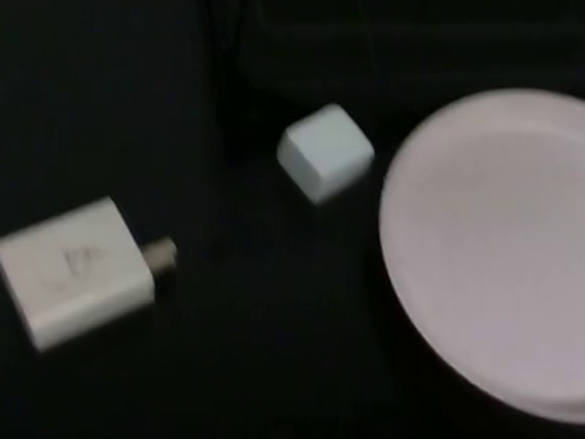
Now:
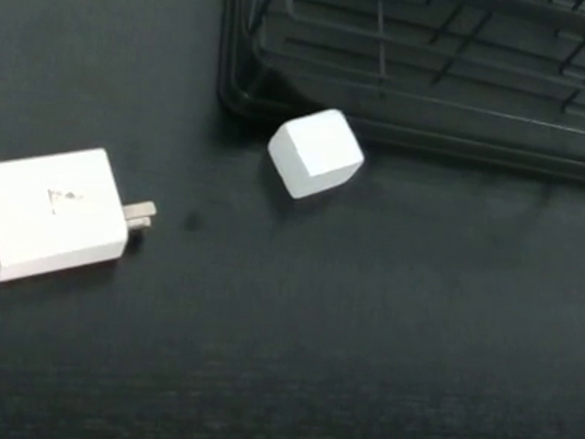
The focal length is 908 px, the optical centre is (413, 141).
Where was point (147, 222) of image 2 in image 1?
[171, 261]
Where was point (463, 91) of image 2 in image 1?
[461, 59]
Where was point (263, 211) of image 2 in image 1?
[285, 225]
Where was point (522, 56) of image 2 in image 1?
[515, 10]
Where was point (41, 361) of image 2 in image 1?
[96, 419]
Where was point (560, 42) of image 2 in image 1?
out of view
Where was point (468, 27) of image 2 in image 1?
out of view
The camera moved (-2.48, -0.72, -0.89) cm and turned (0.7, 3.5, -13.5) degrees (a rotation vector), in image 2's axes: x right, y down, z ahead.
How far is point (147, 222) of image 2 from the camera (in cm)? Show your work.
Same point in image 1: (171, 261)
Lens distortion: small
With the camera's turn undone = (171, 261) rotated by (-0.7, -3.5, 13.5) degrees = (87, 207)
Shift in x = 87 - 147 = -60 px
Pixels from centre = 87 - 413 = -326 px
Depth = (focal length * move right - pixels from centre * move ahead) / shift = (908 * (-2.48) - (-326) * (-0.89)) / (-60) = (-2251.84 - 290.14) / (-60) = -2541.98 / (-60) = 42.4 cm
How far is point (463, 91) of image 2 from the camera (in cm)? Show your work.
Same point in image 1: (461, 59)
Lens distortion: small
With the camera's turn undone = (461, 59) rotated by (-0.7, -3.5, 13.5) degrees = (422, 77)
Shift in x = 422 - 463 = -41 px
Pixels from centre = 422 - 413 = 9 px
Depth = (focal length * move right - pixels from centre * move ahead) / shift = (908 * (-2.48) - 9 * (-0.89)) / (-41) = (-2251.84 - (-8.01)) / (-41) = -2243.83 / (-41) = 54.7 cm
